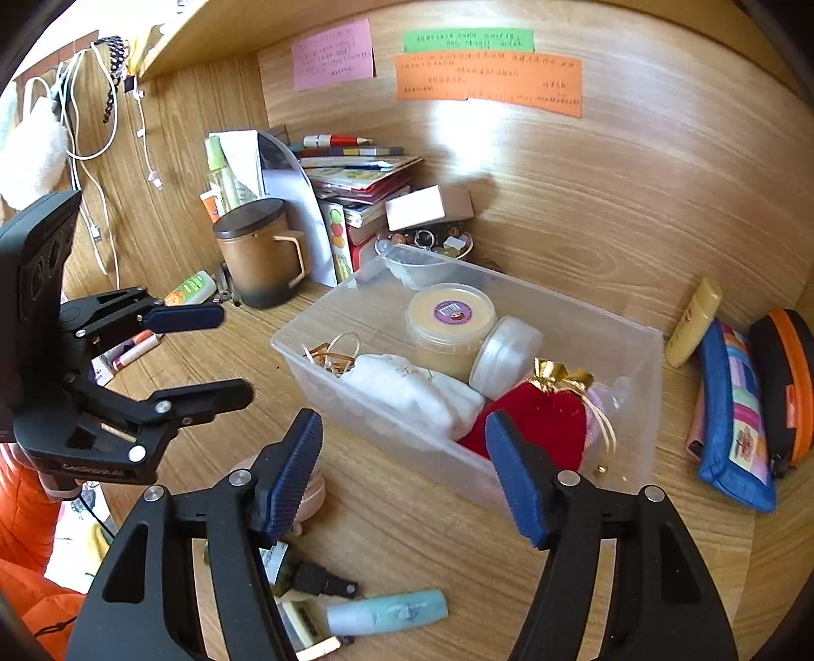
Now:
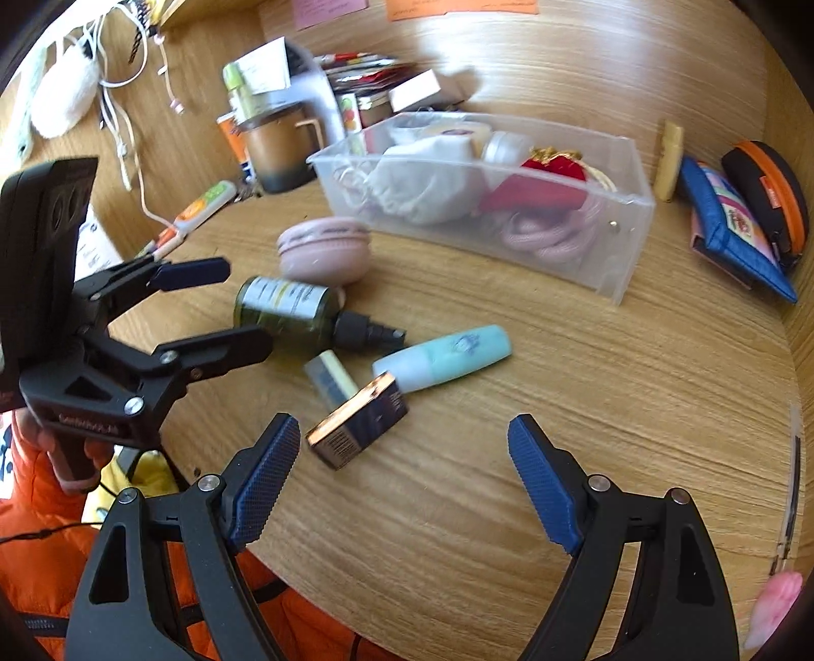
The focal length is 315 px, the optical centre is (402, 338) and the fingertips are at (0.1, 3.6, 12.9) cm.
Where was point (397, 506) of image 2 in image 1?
out of view
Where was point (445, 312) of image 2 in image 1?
[400, 558]
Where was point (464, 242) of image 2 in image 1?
[433, 469]
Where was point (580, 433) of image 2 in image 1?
out of view
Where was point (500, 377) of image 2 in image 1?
[433, 629]
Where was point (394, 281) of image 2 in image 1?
[356, 508]
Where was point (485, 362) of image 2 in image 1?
[422, 624]
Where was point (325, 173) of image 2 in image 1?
[294, 356]
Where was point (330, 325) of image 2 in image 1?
[291, 572]
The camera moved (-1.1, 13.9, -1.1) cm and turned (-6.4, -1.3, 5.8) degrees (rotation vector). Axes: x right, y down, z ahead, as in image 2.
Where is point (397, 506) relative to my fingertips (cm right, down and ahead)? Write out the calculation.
Match in image 1: out of view, so can't triangulate
Depth ~ 12.4 cm
Right of the camera ~ -0.2 cm
Down from the camera ~ 7.4 cm
From the fingertips = (right, down, depth) - fingertips = (-0.2, 7.4, 12.4) - (0.1, 3.6, 12.9) = (-0.3, 3.8, -0.5) cm
If I closed now, would that point be between the fingertips? no
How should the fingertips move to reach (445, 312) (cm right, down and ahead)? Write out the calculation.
Match in image 1: (400, 558)
Lens distortion: too large to triangulate
Depth ~ 19.3 cm
Right of the camera = (x - centre x) * depth / focal length = (445 - 402) * 19.3 / 315 = 2.6 cm
Down from the camera = (y - centre y) * depth / focal length = (312 - 338) * 19.3 / 315 = -1.6 cm
From the fingertips = (right, down, depth) - fingertips = (2.6, -1.6, 19.3) - (0.1, 3.6, 12.9) = (2.5, -5.2, 6.4) cm
If I closed now, would that point be between the fingertips? no
